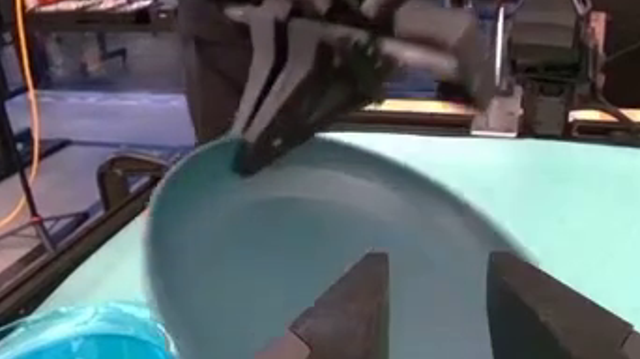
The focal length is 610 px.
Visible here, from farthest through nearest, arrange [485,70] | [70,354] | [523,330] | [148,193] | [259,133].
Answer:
1. [148,193]
2. [70,354]
3. [259,133]
4. [485,70]
5. [523,330]

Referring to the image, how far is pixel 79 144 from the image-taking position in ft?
10.258

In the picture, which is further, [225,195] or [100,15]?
[100,15]

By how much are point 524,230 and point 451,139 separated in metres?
0.200

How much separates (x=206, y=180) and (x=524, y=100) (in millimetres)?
458

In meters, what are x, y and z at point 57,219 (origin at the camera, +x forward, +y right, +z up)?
(2.414, -0.995, -0.152)

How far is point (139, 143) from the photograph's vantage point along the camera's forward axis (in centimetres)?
309.1

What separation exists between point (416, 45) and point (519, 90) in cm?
45.7

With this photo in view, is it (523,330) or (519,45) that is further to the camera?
(519,45)

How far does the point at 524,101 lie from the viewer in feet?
2.098

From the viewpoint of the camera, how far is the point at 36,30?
2152 mm

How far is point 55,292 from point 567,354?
1.494ft

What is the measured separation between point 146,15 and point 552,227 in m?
1.802

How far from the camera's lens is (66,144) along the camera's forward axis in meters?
3.127

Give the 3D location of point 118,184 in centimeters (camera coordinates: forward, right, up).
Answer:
(61.1, -19.4, -0.4)

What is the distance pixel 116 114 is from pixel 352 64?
3423 millimetres

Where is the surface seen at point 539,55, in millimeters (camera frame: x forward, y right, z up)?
(603, 226, 128)

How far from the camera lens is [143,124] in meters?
3.314

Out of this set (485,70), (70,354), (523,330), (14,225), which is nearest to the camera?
(523,330)

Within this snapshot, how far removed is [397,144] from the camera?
2.170ft

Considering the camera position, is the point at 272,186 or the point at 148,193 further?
the point at 148,193

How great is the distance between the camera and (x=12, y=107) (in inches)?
123.54

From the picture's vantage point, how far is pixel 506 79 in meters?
0.676
